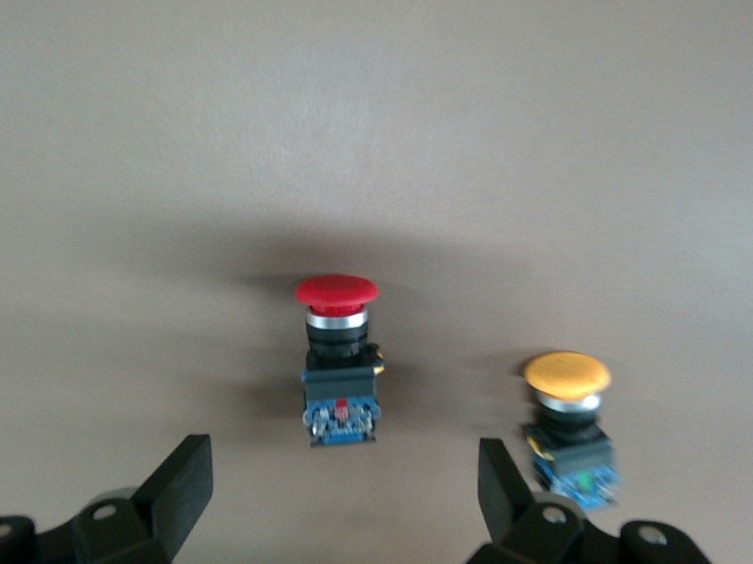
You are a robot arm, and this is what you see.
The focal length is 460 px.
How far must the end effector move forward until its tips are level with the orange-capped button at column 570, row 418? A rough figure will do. 6 cm.
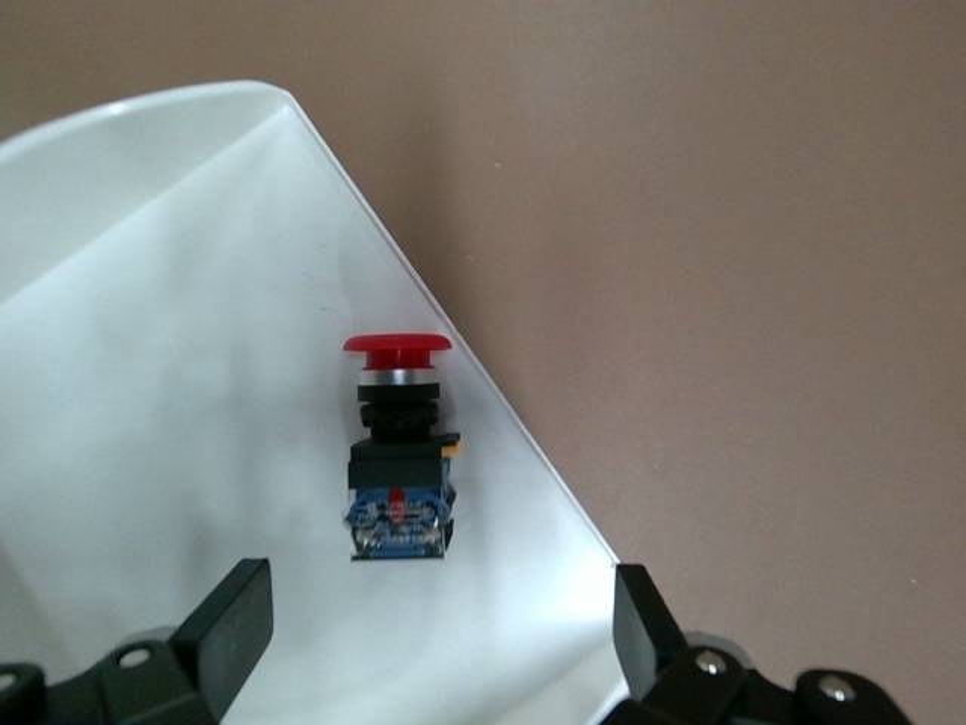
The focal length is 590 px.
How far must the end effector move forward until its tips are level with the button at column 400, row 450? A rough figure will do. 5 cm.
